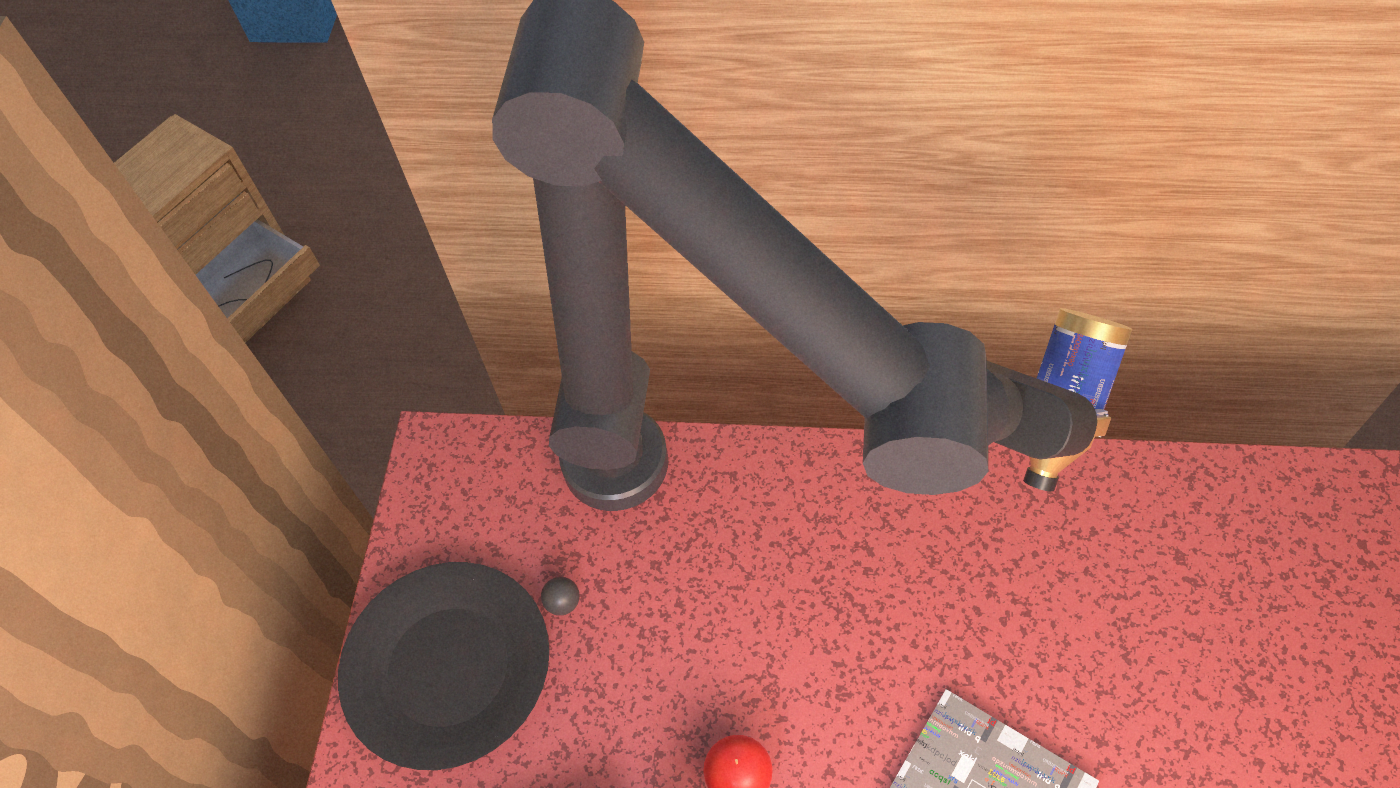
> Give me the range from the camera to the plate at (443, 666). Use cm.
116.0
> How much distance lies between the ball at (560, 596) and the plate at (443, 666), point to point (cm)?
14.0
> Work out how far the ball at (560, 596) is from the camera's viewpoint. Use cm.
115.5
